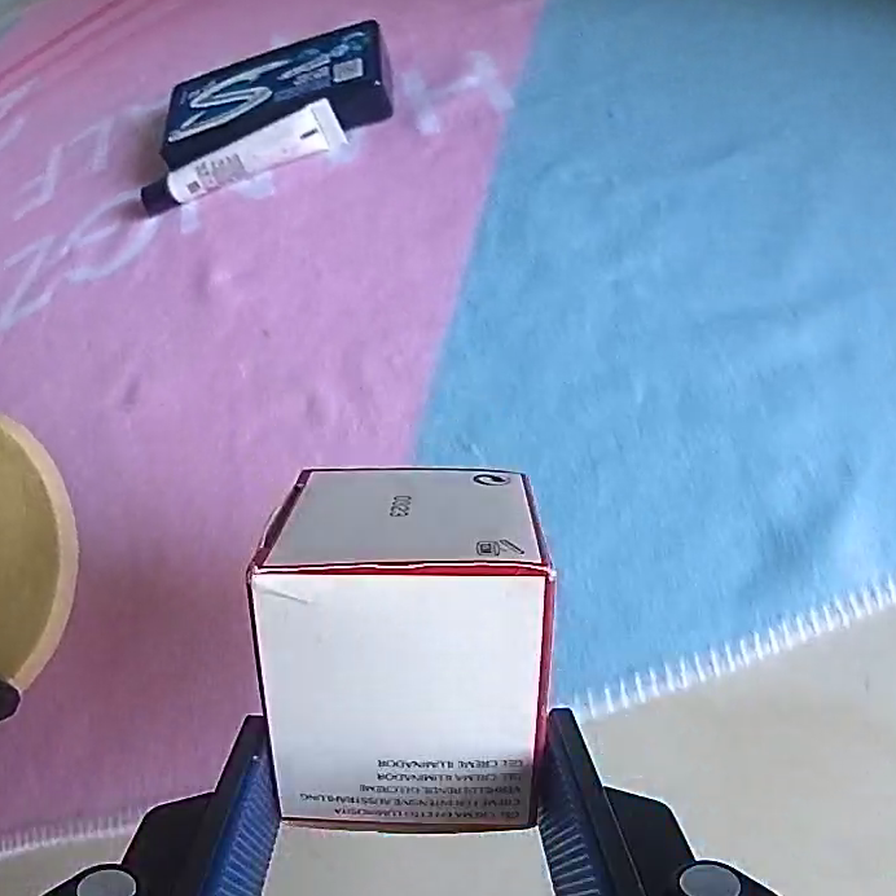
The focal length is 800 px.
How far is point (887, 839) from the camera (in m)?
0.141
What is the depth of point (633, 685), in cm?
16.9
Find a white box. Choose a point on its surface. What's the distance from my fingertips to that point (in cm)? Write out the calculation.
Where the fingertips would meet: pixel (412, 760), depth ≈ 12.9 cm
White box: pixel (399, 589), depth ≈ 9.4 cm
Ahead = object depth − fingertip depth = 9.4 − 12.9 = -3.5 cm
Right of the fingertips ≈ -0.2 cm
Down from the fingertips ≈ -3.1 cm
Distance = √(ahead² + right² + down²) = √((-3.5)² + (-0.2)² + (-3.1)²) = 4.7 cm
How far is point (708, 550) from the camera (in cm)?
17.4
